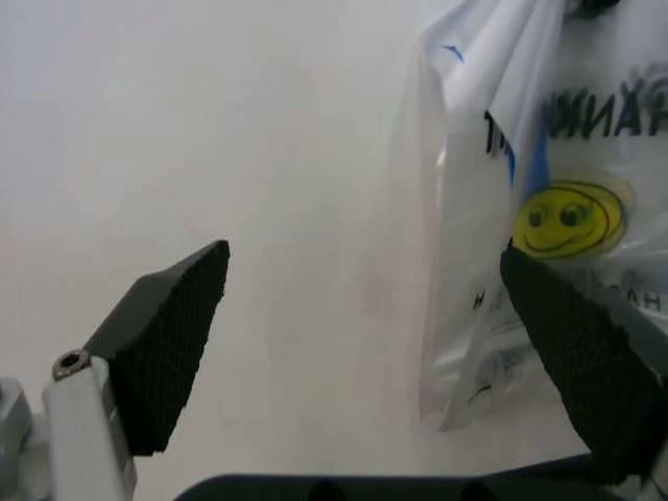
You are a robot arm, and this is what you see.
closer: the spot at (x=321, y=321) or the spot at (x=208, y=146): spot at (x=208, y=146)
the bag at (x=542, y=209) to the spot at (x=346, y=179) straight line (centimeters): 20.7
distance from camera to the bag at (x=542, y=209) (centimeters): 35.4
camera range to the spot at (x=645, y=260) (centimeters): 34.4
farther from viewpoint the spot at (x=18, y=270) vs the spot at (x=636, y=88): spot at (x=18, y=270)
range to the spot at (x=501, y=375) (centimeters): 38.1
